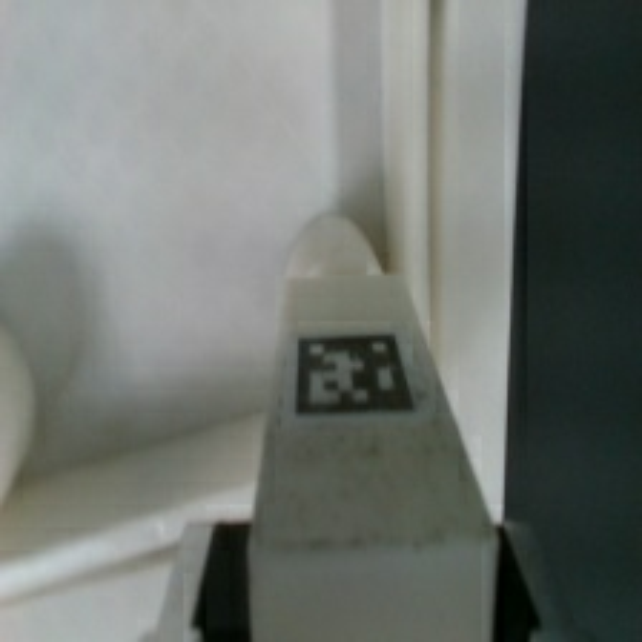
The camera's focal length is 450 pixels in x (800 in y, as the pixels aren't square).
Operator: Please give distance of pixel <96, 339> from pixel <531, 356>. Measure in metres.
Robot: I get 0.151 m.
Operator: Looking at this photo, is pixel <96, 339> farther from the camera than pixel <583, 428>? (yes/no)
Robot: no
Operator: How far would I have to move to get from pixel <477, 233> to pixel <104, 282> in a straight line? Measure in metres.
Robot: Best guess: 0.114 m.
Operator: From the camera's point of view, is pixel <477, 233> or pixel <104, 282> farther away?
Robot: pixel <104, 282>
